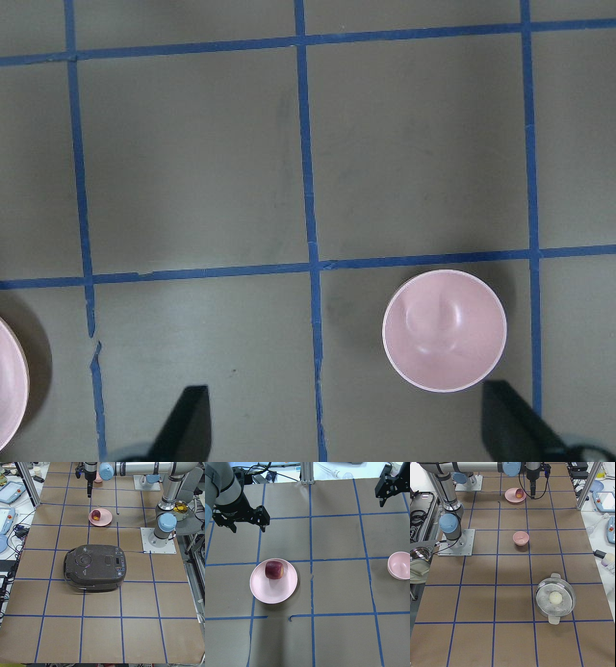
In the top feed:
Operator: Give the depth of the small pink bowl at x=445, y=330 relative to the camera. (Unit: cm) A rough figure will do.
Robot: 48cm
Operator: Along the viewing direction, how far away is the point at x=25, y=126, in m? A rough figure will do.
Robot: 0.47m
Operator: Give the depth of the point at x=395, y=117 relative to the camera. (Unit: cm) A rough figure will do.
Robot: 47cm
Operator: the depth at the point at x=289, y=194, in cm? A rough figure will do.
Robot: 47cm
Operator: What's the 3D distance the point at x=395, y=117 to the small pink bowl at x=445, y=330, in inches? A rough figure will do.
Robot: 9in
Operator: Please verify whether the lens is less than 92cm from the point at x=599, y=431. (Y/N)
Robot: Y
